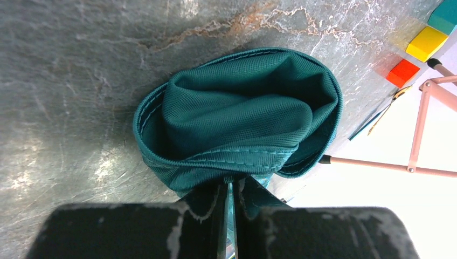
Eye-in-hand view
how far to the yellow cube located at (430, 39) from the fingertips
about 11.0 inches
